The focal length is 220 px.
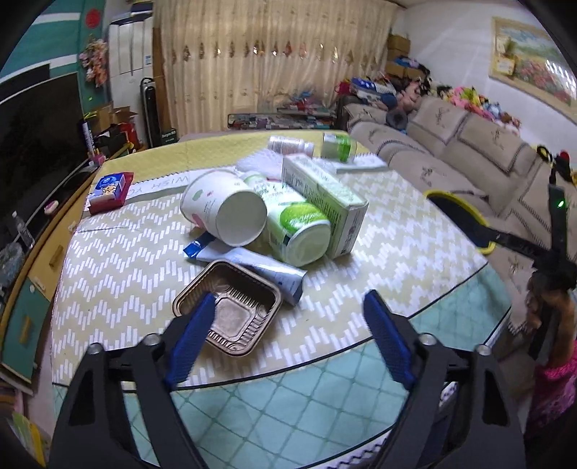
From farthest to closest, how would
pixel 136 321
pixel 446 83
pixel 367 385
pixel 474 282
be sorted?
pixel 446 83 > pixel 474 282 > pixel 136 321 > pixel 367 385

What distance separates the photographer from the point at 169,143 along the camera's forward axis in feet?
7.161

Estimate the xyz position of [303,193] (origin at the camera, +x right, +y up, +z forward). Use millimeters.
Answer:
(19, 49, 241)

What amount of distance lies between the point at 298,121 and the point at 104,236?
2588mm

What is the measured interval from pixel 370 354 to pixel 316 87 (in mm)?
3097

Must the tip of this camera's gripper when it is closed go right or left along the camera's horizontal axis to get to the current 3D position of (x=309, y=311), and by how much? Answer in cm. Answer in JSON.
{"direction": "right", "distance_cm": 2.2}

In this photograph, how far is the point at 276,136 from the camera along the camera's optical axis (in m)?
0.392

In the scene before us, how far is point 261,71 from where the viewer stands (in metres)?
2.225

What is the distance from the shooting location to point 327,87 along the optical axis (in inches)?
94.74

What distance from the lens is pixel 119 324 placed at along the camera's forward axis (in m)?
0.158

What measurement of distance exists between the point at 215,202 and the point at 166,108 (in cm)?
285.1

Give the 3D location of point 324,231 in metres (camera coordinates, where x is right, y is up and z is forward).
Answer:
(0.036, 0.006, 0.209)

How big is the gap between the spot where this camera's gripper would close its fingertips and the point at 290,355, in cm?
6.9

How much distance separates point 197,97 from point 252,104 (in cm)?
73.8

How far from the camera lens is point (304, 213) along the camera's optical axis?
20.7 cm

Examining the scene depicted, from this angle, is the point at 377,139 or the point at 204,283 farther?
the point at 377,139

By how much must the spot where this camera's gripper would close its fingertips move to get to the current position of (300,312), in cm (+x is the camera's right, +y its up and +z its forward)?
(1.3, -3.3, 6.3)

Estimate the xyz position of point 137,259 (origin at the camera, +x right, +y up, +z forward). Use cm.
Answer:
(-17.3, -2.4, 21.7)

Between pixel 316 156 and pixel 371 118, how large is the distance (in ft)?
6.320

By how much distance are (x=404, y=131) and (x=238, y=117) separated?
1.921 metres

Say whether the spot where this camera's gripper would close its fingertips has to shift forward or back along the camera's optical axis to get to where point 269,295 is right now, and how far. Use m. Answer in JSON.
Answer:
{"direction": "forward", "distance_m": 0.052}

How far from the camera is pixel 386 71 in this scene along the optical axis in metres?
2.014

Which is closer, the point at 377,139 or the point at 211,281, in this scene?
the point at 211,281

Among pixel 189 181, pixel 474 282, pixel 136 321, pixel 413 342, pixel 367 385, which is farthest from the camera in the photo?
pixel 189 181

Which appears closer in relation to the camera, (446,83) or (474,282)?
(474,282)

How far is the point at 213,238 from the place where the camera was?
22.9 cm

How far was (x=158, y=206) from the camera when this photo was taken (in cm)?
29.1
